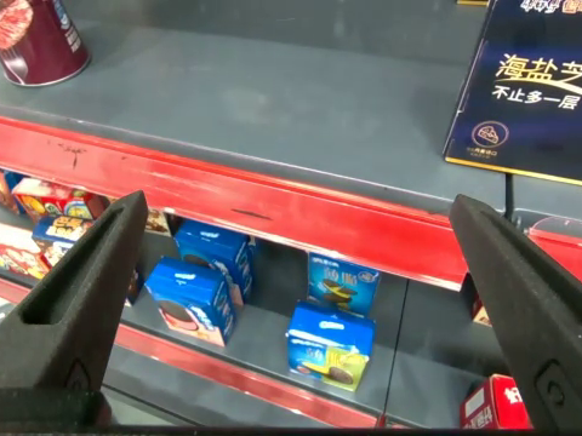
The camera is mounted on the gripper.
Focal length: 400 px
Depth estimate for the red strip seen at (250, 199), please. about 9.7 in
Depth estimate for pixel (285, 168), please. about 9.5 in
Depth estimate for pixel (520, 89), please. about 7.5 in
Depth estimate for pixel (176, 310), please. about 21.9 in
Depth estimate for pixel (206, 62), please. about 12.8 in
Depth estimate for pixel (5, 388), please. about 2.3 in
